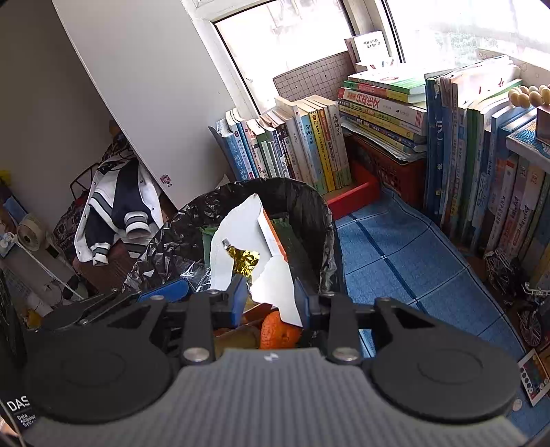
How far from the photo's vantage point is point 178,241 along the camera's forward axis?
360 millimetres

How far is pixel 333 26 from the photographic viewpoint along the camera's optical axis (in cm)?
56.6

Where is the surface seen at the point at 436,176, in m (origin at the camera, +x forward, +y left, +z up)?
(0.350, -0.263, 0.068)

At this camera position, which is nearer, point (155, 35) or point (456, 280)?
point (456, 280)

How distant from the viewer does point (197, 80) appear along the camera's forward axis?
0.560 m

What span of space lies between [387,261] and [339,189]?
0.825 feet

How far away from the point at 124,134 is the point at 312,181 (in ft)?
1.714

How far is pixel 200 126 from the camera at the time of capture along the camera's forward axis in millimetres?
633

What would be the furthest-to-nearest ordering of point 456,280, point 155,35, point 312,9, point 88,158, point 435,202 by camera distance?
point 88,158
point 312,9
point 155,35
point 435,202
point 456,280

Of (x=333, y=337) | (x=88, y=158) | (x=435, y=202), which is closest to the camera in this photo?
(x=333, y=337)

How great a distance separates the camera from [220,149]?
676mm

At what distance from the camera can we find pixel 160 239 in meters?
0.340

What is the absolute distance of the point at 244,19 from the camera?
524mm

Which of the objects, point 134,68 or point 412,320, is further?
point 134,68

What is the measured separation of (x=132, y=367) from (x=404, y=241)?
1.550ft

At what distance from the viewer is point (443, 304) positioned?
0.318 metres

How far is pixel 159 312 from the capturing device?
0.076m

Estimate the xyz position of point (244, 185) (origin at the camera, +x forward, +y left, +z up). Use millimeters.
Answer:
(344, 38, 45)

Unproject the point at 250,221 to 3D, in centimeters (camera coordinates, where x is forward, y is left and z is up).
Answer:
(31.6, 2.8, -0.4)

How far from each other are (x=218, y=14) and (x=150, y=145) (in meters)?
0.400

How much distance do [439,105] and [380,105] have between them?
0.525 feet

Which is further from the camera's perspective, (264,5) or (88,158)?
(88,158)

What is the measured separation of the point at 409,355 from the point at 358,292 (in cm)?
37.9
